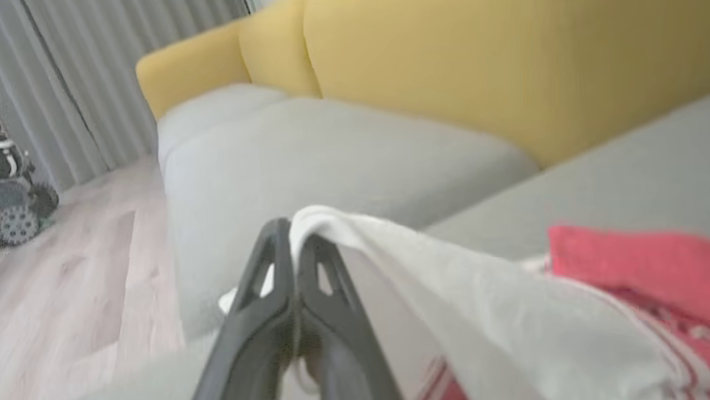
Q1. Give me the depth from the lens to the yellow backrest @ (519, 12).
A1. Approx. 72.0 centimeters

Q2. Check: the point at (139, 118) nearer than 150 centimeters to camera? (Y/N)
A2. N

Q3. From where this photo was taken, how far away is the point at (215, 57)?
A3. Approx. 264.4 centimeters

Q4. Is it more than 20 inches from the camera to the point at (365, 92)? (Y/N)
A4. Y

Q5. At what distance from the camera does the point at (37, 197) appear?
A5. Approx. 261.3 centimeters

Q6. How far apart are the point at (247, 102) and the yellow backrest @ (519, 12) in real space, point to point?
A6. Approx. 130.6 centimeters

